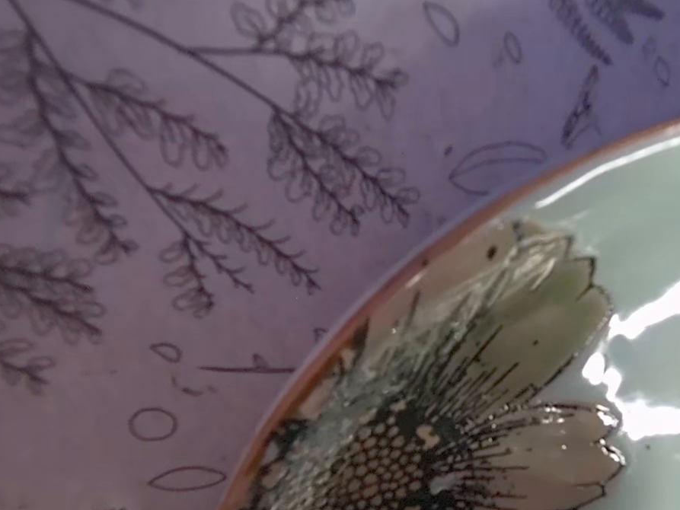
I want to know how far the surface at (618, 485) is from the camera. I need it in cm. 9.3 cm
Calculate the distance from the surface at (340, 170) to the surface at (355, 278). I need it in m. 0.017 m
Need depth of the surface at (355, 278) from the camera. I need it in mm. 92 mm
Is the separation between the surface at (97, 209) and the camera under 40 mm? No
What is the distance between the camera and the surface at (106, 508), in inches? 3.5 in
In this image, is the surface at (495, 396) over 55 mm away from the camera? Yes
